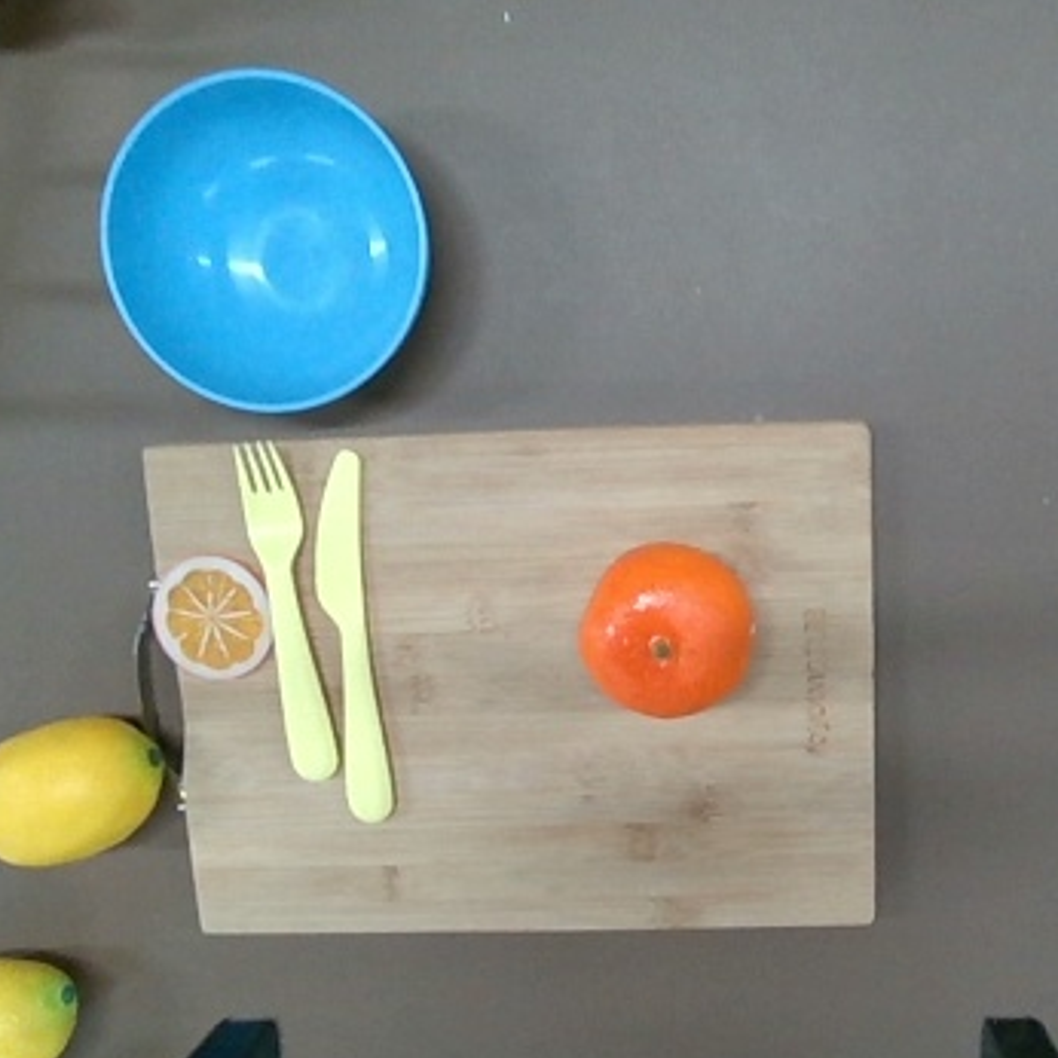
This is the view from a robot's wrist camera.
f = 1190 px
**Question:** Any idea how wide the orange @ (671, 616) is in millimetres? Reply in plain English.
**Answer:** I'd put it at 71 mm.

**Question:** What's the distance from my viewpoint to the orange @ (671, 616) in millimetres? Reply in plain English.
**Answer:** About 479 mm from the camera.

